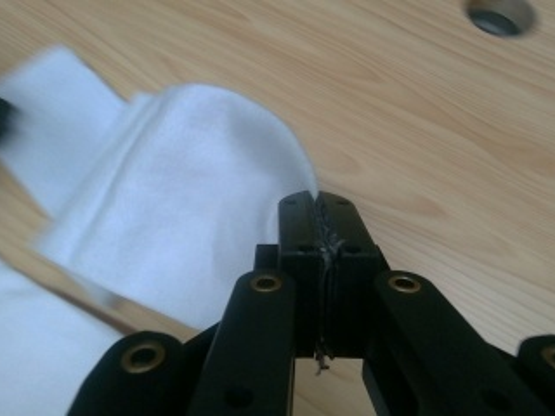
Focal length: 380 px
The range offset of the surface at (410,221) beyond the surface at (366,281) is 115 mm.
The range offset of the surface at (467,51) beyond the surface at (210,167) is 55 mm.
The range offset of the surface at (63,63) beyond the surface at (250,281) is 159 mm.
